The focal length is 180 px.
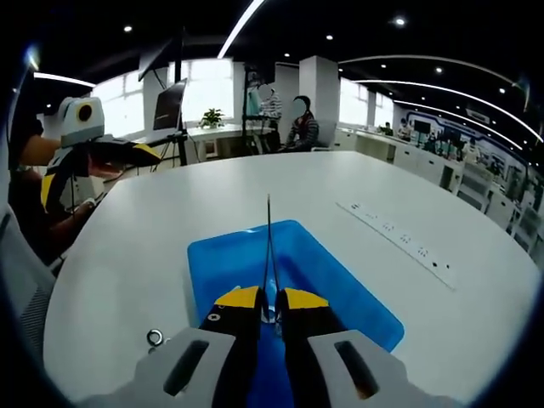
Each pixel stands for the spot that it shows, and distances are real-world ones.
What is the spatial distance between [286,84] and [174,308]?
5.10 meters

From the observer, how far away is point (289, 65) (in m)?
3.68

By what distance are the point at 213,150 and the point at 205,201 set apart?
349.6cm

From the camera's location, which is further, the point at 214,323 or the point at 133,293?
the point at 133,293

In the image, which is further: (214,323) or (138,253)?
(138,253)

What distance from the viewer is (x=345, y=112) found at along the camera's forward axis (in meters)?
4.46

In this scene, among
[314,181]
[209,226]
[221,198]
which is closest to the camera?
[209,226]

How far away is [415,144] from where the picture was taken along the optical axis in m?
3.63

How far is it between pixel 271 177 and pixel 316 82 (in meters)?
4.01

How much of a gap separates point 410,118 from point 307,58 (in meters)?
4.56

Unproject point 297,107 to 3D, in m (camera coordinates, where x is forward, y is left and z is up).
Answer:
(1.913, -0.301, 1.211)

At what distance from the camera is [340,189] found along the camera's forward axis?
41.7cm

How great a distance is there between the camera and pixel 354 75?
376.9cm

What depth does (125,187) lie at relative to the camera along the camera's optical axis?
0.42m

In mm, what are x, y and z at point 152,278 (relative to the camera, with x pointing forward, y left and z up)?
(172, 148, -87)

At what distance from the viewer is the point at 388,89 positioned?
13.505 feet

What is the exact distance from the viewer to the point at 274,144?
2.35 metres
